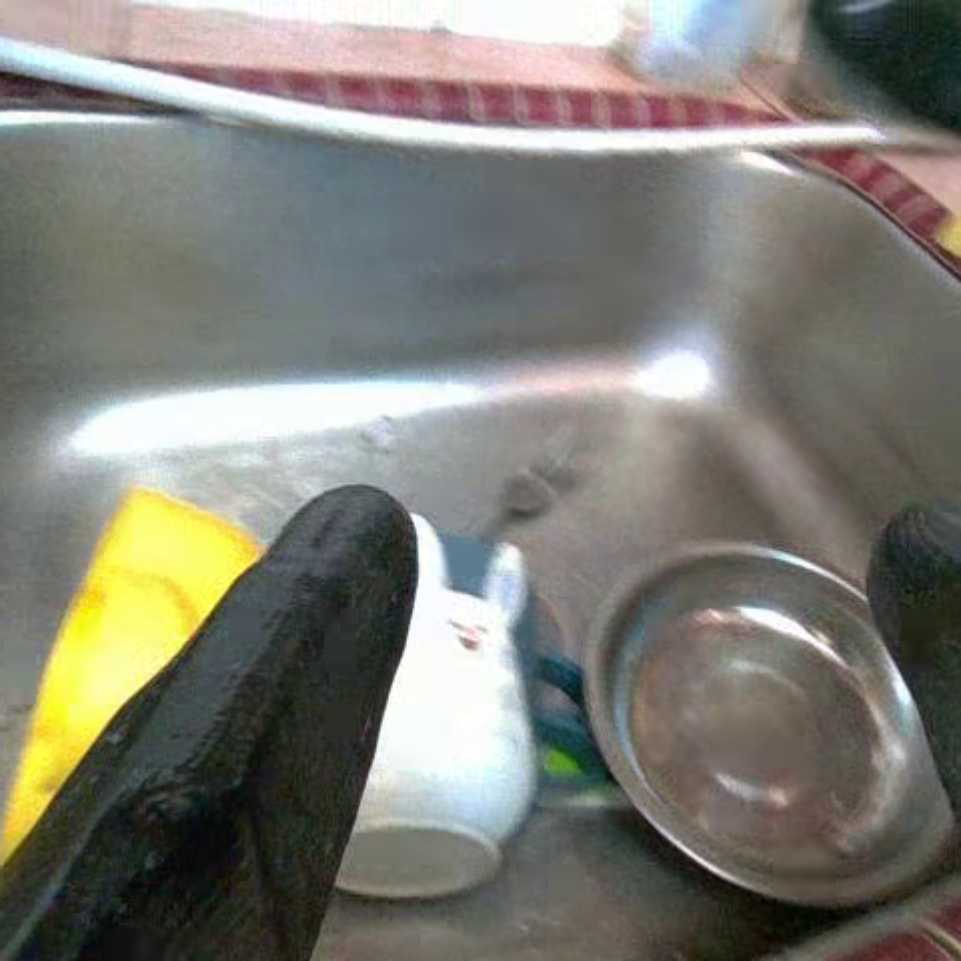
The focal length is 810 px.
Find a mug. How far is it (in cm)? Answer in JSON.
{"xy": [441, 739], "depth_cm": 23.1}
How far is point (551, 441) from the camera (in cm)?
41.9
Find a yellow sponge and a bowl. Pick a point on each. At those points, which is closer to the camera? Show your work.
Yellow sponge: pixel (111, 619), depth ~ 18.5 cm
Bowl: pixel (763, 723), depth ~ 32.1 cm
Compare the depths: 18.5 < 32.1
Answer: yellow sponge
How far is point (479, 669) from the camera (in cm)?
24.7
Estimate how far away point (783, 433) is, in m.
0.419
